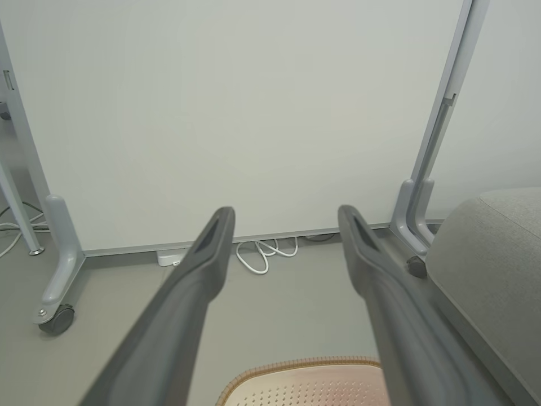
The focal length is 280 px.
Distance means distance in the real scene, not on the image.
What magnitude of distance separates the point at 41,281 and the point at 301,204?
724 millimetres

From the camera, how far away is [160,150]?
2.143 ft

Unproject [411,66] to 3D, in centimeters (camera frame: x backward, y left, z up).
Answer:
(-65.2, -35.6, 34.6)

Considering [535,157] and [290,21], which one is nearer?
[290,21]

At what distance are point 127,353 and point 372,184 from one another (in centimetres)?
83.1

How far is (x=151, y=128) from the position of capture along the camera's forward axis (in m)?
0.62

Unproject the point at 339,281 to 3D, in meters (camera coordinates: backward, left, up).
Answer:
(-0.779, -0.199, -0.225)

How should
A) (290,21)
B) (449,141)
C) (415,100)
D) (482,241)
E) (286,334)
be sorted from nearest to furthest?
(482,241)
(290,21)
(286,334)
(415,100)
(449,141)

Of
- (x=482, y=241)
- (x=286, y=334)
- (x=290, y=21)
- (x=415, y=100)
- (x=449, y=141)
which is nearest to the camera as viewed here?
(x=482, y=241)

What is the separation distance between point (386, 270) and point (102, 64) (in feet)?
2.18

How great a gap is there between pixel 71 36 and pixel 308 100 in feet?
1.60

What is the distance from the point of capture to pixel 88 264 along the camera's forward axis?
815 millimetres

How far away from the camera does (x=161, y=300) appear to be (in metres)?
0.07

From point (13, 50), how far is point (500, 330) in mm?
1029

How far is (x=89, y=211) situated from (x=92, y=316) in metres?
0.25

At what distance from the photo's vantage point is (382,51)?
62.1 cm

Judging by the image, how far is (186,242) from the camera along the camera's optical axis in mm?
793

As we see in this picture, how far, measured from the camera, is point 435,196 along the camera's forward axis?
0.89m

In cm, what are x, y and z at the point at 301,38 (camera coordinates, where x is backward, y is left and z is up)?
(-58.1, -6.7, 36.1)

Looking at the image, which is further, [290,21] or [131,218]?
[131,218]

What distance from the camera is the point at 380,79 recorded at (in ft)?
2.15

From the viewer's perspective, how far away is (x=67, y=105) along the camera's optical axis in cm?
57.4

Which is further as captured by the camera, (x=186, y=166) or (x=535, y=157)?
(x=535, y=157)
